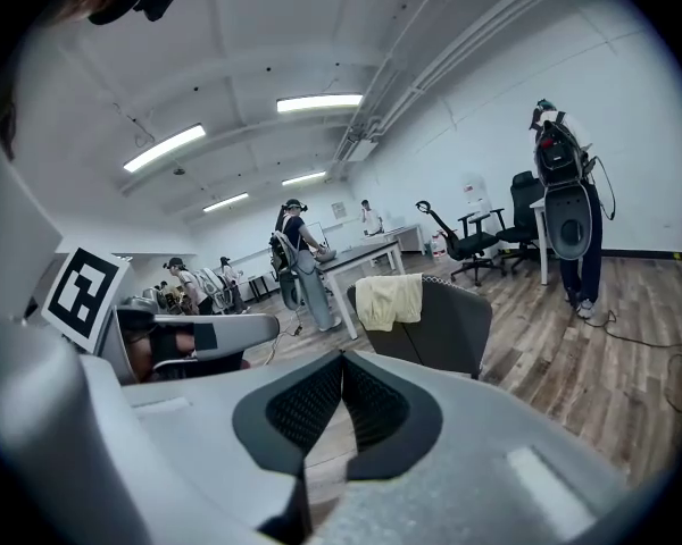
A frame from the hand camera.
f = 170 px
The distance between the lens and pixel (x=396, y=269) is 329.2 cm.
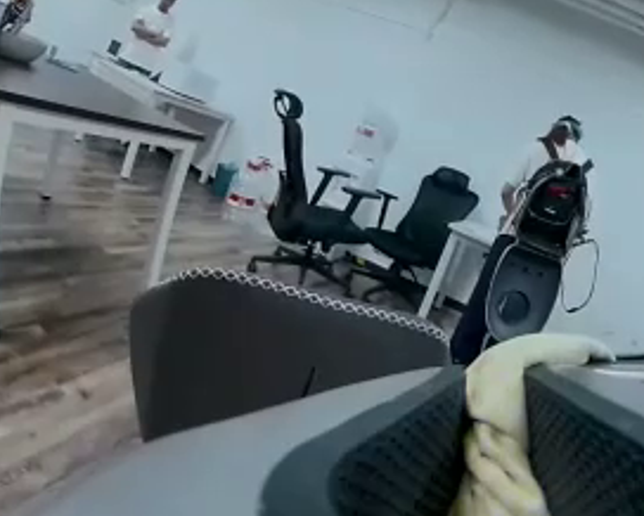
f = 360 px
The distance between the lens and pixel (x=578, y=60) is 202.1 cm.
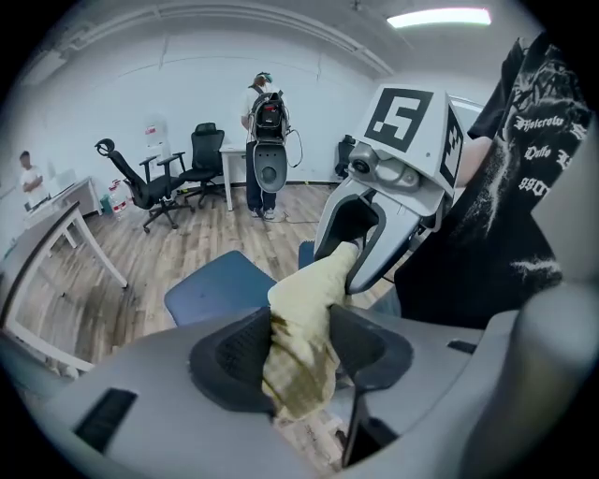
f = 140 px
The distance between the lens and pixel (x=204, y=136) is 147.9 cm.
